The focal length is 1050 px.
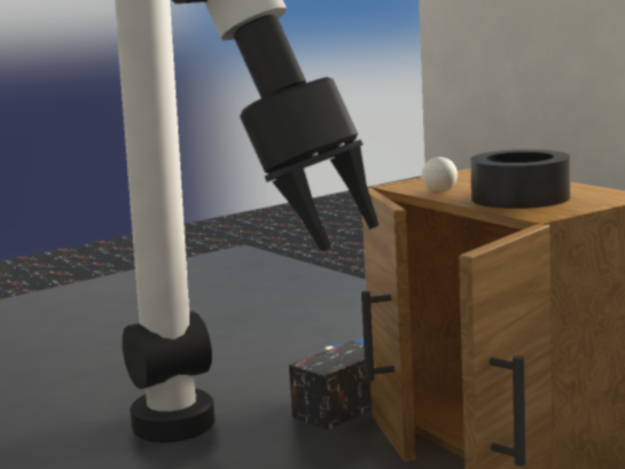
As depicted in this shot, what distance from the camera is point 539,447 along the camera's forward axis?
1.11 metres

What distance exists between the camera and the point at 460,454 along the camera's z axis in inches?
49.96

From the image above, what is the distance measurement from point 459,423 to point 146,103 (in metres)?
0.56

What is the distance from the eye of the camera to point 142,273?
1.33 m

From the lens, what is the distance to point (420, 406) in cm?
139.8

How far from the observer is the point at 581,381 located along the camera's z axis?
45.35 inches

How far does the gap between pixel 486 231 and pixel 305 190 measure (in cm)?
57.5

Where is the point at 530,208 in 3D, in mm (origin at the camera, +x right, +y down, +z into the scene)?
(239, -29, 1156)

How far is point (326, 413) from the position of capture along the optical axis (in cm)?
136.1

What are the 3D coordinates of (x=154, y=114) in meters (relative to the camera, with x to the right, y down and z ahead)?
(-0.191, -0.146, 1.266)

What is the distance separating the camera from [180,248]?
1330 millimetres

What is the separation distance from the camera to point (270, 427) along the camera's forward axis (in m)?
1.39

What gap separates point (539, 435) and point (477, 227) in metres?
0.39

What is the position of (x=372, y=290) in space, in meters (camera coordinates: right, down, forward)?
(0.075, 0.071, 1.325)

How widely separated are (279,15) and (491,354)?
38.0 cm

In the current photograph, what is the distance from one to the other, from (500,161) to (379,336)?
0.874 ft

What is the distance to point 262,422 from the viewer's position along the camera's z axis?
1403 millimetres

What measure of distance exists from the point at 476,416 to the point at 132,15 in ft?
2.01
